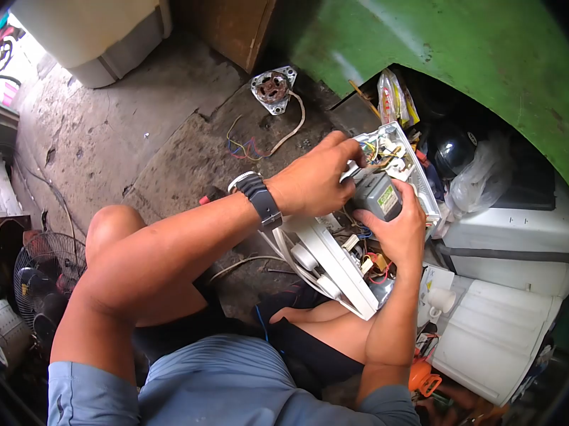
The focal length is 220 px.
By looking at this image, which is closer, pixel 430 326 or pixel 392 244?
pixel 392 244

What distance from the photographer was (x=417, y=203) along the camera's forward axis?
1.005 feet

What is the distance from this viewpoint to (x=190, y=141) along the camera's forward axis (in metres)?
0.654

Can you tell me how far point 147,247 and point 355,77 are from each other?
648 millimetres

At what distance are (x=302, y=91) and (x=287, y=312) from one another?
0.782 meters

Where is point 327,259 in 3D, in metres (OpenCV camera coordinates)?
(0.062, 0.066, 0.304)

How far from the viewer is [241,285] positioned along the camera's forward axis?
726mm

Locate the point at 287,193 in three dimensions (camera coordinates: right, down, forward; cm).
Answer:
(0.3, -2.0, 22.2)

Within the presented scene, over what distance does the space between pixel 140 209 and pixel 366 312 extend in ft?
2.315

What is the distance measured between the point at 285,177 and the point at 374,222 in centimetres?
17.3

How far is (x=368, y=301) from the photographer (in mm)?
334

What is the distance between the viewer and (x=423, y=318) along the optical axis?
693 mm

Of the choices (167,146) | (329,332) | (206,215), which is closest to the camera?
(206,215)

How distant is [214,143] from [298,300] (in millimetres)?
614

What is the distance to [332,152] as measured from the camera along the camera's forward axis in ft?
0.805

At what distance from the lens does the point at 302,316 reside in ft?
1.843

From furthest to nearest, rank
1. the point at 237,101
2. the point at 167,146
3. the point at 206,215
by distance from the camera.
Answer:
the point at 237,101 → the point at 167,146 → the point at 206,215

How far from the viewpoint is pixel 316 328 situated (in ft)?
1.624

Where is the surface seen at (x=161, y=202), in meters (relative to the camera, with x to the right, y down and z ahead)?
(-0.394, -0.032, 0.627)

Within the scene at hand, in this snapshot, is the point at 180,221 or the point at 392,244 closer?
the point at 180,221

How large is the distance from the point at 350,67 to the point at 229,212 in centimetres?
56.6

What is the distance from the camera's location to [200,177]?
66.2 cm

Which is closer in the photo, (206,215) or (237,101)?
(206,215)
